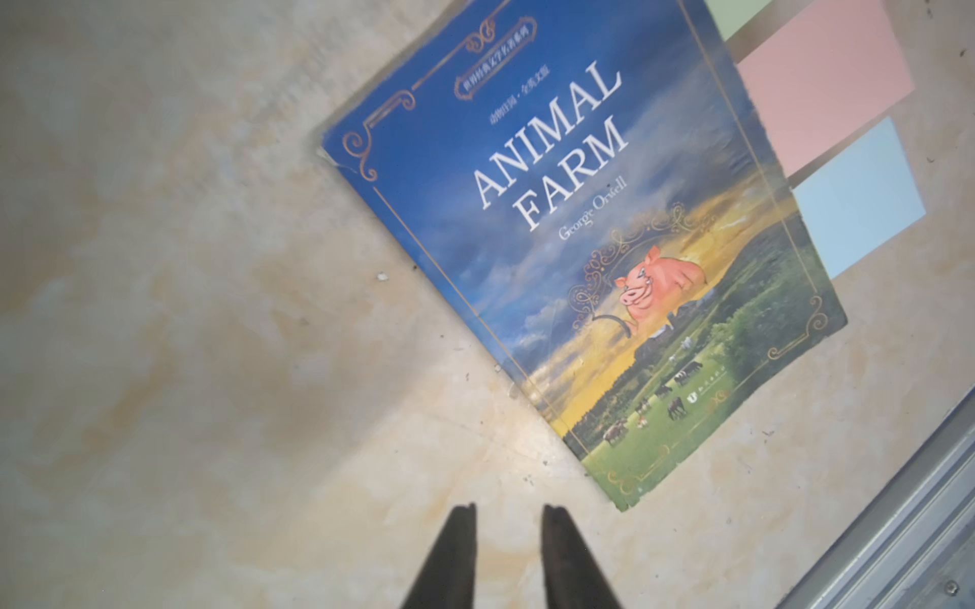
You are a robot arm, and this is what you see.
Does the end effector need a leftward or rightward shift to align with the blue sticky note seen at 858,199?
right
The blue cover seen at 556,155, left of the hand or right of it?
right
Is the pink sticky note seen at 827,72 inside 10 cm of the manipulator's finger tips? Return a boolean.
false
Along the approach direction, how far must the gripper still advance to reach the blue sticky note seen at 858,199?
about 11.6 cm
Tell me whether the jaws would still fall short of the blue cover seen at 556,155 once pushed 6.4 cm along their axis. Return a boolean.
true
I'd like to know the vertical offset, gripper frame, from my fingers' line to the blue sticky note seen at 858,199.
up by 5.7 cm
